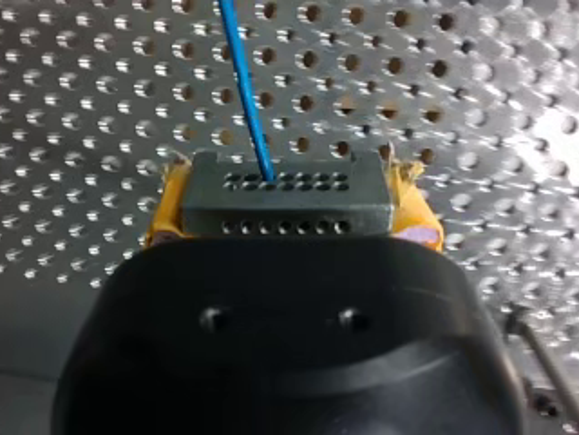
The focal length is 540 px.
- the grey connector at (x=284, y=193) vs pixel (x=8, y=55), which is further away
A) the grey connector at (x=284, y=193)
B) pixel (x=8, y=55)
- B)
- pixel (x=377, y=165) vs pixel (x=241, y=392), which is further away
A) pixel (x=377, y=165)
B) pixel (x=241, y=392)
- A)
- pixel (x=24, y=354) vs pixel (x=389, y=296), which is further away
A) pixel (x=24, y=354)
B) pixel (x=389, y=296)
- A)
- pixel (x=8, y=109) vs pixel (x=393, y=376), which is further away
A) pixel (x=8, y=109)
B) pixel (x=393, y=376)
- A)
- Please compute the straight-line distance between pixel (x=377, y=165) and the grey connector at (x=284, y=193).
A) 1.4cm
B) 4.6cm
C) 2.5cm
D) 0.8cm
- C)
